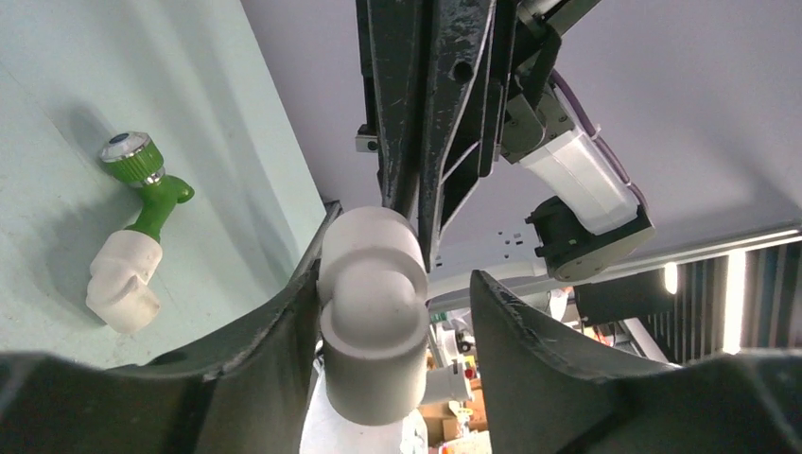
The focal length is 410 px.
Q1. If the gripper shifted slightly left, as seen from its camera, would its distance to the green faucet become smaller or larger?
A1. smaller

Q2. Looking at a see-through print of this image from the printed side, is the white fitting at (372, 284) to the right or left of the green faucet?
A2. right

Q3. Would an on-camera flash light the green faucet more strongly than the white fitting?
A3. no

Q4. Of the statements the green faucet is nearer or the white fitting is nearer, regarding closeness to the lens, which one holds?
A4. the white fitting is nearer

